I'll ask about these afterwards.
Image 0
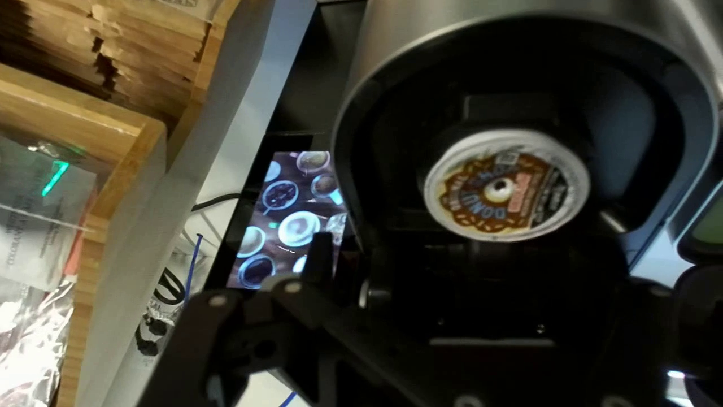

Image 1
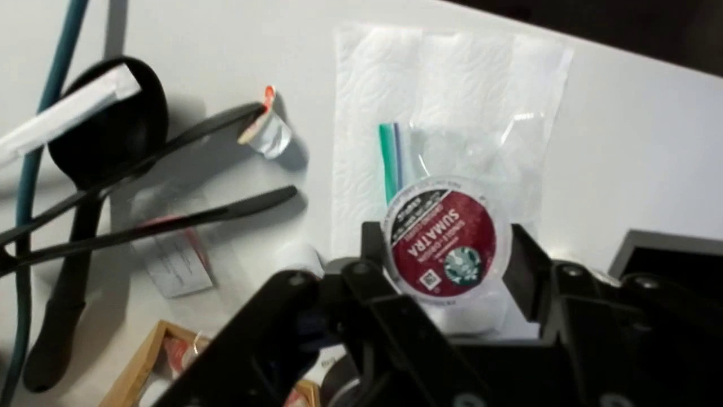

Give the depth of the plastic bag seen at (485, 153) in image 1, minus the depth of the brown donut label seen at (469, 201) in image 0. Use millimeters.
212 mm
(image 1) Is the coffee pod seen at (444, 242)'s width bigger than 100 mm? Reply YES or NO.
NO
